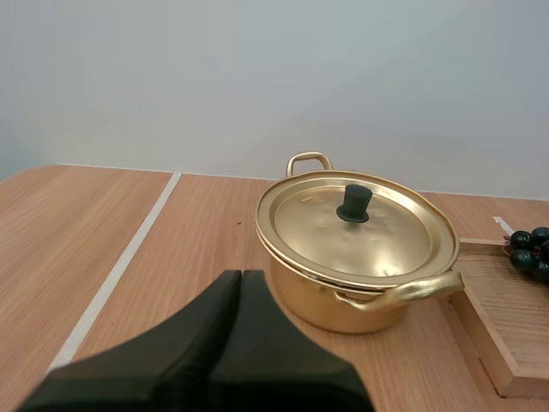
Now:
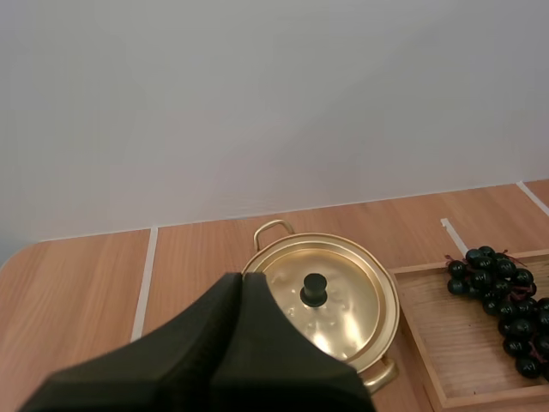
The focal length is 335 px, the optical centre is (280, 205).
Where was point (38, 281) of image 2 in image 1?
[42, 192]
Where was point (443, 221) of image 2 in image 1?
[496, 218]
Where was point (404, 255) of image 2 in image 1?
hidden
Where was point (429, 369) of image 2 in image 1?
[491, 332]
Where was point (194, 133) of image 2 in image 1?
[245, 63]
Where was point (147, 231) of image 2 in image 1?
[169, 174]
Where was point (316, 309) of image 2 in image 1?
[354, 224]
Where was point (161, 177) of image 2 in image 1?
[200, 110]
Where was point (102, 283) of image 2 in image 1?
[108, 204]
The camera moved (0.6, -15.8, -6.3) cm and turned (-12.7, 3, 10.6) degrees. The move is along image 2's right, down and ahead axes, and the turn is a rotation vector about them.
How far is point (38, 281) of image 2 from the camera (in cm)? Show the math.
Match in image 1: (42, 192)
Lens distortion: small
With the camera's turn undone = (42, 192) rotated by (12.7, -3, -10.6) degrees = (4, 163)
Disparity in y = 163 - 281 = -118 px
Pixels from centre = 163 - 205 = -42 px
Depth = (focal length × move down - pixels from centre × move ahead) / disparity = (335 × (-15.8) - (-42) × (-6.3)) / (-118) = (-5293 - 264.6) / (-118) = -5557.6 / (-118) = 47.1 cm
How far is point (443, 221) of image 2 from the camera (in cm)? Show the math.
Match in image 1: (496, 218)
Lens distortion: small
With the camera's turn undone = (496, 218) rotated by (12.7, -3, -10.6) degrees = (470, 106)
Disparity in y = 106 - 221 = -115 px
Pixels from centre = 106 - 205 = -99 px
Depth = (focal length × move down - pixels from centre × move ahead) / disparity = (335 × (-15.8) - (-99) × (-6.3)) / (-115) = (-5293 - 623.7) / (-115) = -5916.7 / (-115) = 51.4 cm
